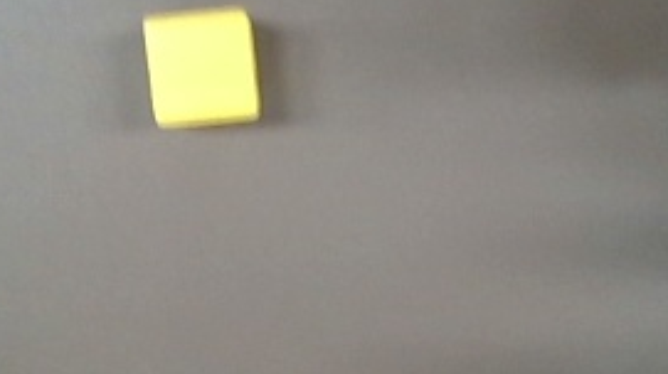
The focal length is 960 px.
How wide must the gripper open to fit around the block, in inches? Roughly is fine.
2in.

depth from camera for the block
Report lengths in inches. Roughly is fine.
18in.

